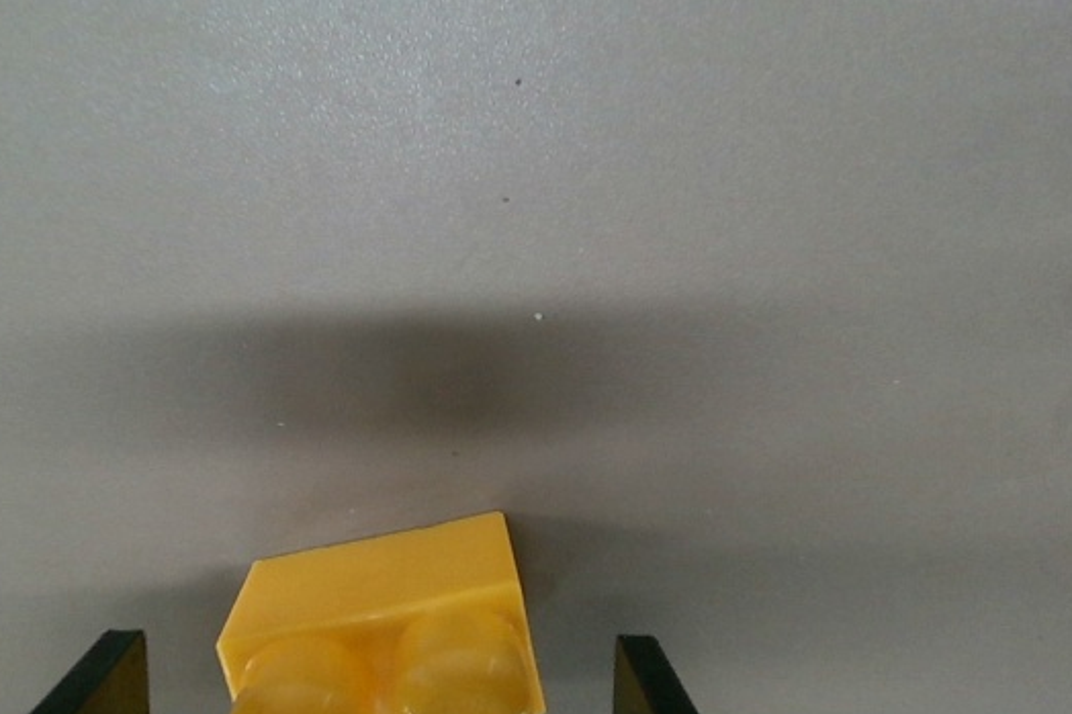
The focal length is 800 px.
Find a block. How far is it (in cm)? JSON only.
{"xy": [379, 641], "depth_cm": 15.7}
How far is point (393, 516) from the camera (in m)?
0.19
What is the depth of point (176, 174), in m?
0.17
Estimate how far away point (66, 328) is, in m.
0.18
